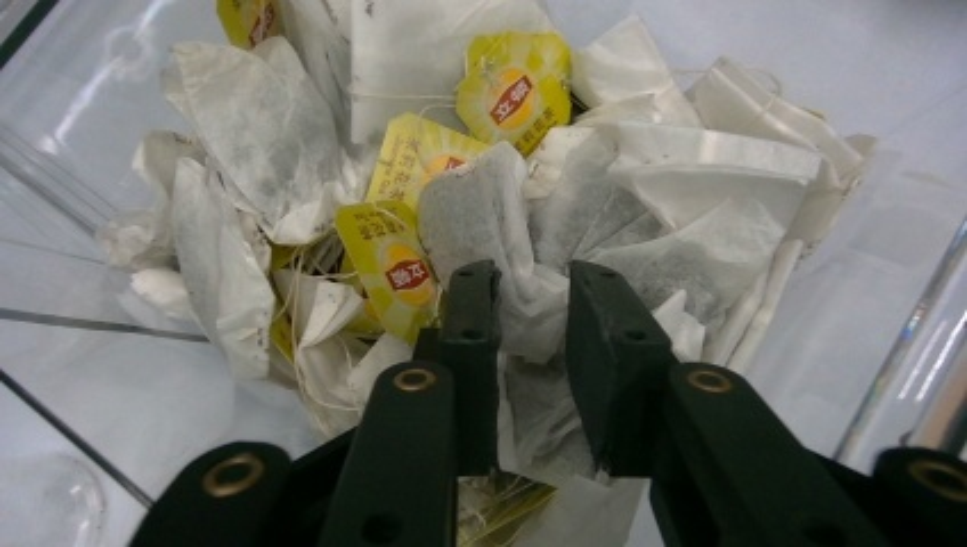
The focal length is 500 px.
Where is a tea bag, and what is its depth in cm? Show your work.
Position in the image: (470, 201)
Endpoints: (461, 167), (528, 358)
Apparent span = √((528 - 461)² + (358 - 167)²) = 202 px
Actual span ≈ 4.0 cm
Distance = focal length × actual span / apparent span = 500 × 4.0 / 202 = 9.9 cm
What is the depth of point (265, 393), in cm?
17.7
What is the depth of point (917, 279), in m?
0.159
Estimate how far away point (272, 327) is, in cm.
11.7
